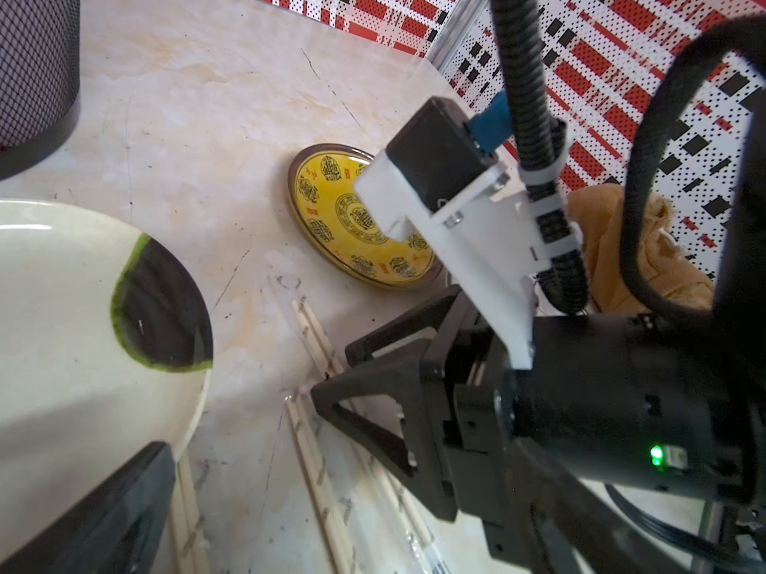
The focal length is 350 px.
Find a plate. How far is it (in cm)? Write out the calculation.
Location: (334, 218)
Edge pixels: (308, 147), (398, 288)
Size in the image = √((398 − 308)² + (288 − 147)²) = 167 px
Actual size ≈ 13.8 cm
Distance = focal length × actual size ÷ size in the image = 350 × 13.8 ÷ 167 = 28.9 cm
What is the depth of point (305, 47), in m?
0.466
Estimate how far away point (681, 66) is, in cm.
8.5
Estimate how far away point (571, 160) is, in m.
0.605
